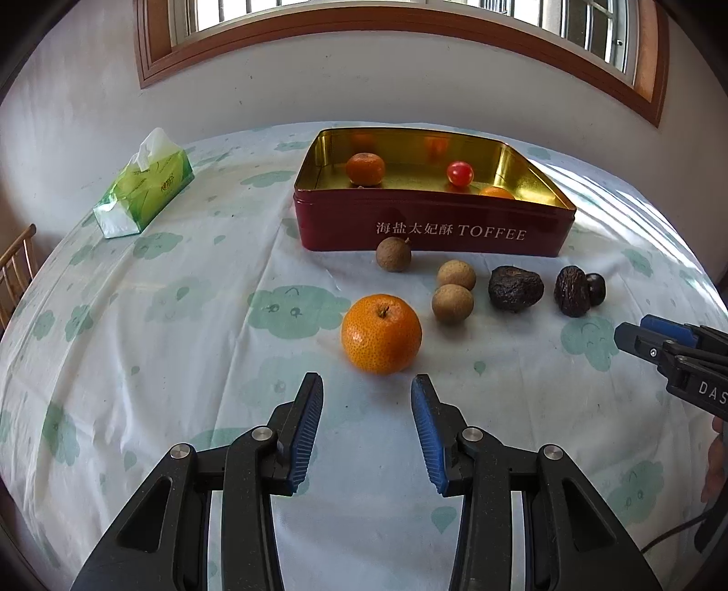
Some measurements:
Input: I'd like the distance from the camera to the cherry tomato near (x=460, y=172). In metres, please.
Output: approx. 0.267 m
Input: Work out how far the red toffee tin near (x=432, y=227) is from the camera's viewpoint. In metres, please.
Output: approx. 0.193 m
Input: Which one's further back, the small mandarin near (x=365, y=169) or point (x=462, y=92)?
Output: point (x=462, y=92)
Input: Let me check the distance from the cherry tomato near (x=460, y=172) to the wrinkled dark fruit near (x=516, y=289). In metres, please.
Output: approx. 0.177 m
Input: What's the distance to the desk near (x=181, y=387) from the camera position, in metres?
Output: approx. 0.136 m
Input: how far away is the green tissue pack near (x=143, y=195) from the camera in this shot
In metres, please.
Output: approx. 0.233 m
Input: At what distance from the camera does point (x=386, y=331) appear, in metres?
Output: approx. 0.128 m
